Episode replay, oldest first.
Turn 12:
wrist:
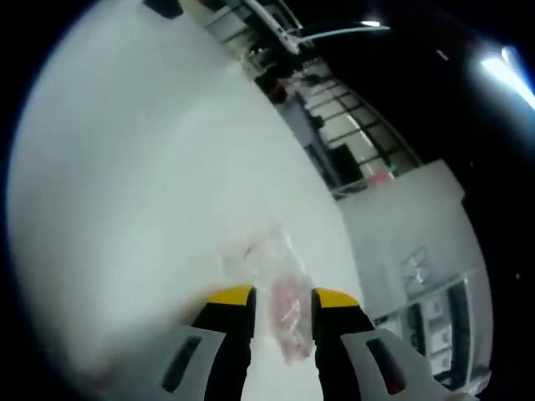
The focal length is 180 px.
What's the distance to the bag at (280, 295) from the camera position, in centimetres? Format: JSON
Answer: {"value_cm": 15.8}
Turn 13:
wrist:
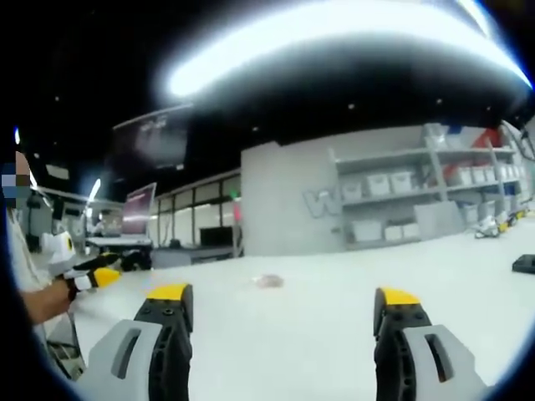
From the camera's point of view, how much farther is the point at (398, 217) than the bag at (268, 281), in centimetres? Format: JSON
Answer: {"value_cm": 189.6}
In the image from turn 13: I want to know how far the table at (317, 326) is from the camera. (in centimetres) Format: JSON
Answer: {"value_cm": 21.8}
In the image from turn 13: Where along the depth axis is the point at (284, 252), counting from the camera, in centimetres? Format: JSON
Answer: {"value_cm": 294.8}
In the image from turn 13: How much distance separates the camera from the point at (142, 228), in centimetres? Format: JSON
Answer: {"value_cm": 58.2}
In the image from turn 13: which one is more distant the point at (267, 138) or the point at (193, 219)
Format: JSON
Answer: {"value": "point at (193, 219)"}
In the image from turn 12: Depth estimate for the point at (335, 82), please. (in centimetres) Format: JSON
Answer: {"value_cm": 444.8}
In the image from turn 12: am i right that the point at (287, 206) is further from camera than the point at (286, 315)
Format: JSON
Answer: {"value": true}
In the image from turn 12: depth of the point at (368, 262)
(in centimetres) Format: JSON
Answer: {"value_cm": 218.9}
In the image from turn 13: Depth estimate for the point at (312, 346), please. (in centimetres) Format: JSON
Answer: {"value_cm": 16.4}
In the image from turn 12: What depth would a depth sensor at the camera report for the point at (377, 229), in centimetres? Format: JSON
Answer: {"value_cm": 226.9}
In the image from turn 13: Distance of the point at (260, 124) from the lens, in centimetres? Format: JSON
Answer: {"value_cm": 285.4}
